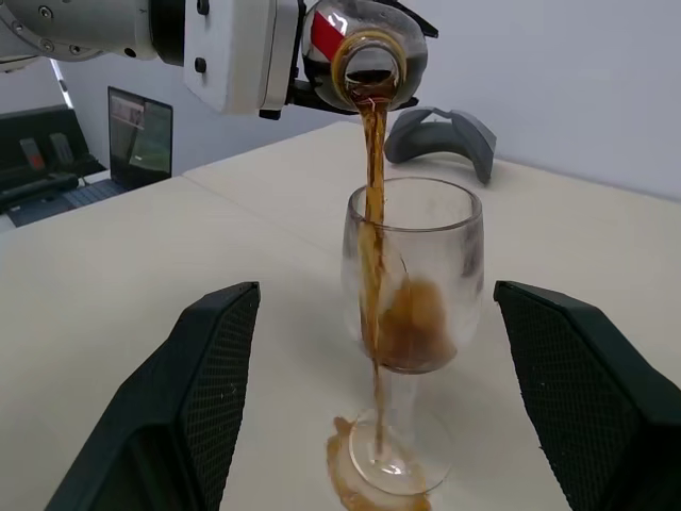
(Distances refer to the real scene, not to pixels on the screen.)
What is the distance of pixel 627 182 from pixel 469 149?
205mm

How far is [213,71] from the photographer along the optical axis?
162 mm

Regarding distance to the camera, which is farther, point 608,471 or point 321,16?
point 321,16

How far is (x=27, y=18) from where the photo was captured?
204 millimetres

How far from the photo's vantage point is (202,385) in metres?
0.064

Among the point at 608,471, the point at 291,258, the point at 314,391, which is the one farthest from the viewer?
the point at 291,258

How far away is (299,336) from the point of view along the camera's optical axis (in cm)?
32.8

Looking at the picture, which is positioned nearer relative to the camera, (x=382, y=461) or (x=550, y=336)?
(x=550, y=336)

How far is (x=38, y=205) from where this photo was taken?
968 millimetres

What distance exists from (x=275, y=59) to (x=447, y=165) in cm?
48.7

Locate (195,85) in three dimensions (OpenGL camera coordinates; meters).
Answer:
(-0.058, 0.072, -0.177)

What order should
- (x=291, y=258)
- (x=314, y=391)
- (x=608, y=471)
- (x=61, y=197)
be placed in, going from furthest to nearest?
(x=61, y=197), (x=291, y=258), (x=314, y=391), (x=608, y=471)

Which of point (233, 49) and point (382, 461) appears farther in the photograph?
point (382, 461)

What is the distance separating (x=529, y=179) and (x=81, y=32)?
519 millimetres

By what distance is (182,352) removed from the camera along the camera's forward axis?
0.066m

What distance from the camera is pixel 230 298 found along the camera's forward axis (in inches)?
3.34

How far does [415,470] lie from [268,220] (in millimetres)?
332

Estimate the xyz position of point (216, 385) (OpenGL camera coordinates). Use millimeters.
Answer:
(-19, -21, -70)

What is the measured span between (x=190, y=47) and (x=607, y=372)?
181 mm

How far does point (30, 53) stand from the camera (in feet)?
0.722

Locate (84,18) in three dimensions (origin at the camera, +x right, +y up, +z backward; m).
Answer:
(-0.120, 0.114, -0.202)

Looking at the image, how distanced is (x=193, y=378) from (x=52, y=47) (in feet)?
0.767

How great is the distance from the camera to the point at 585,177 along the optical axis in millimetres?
577
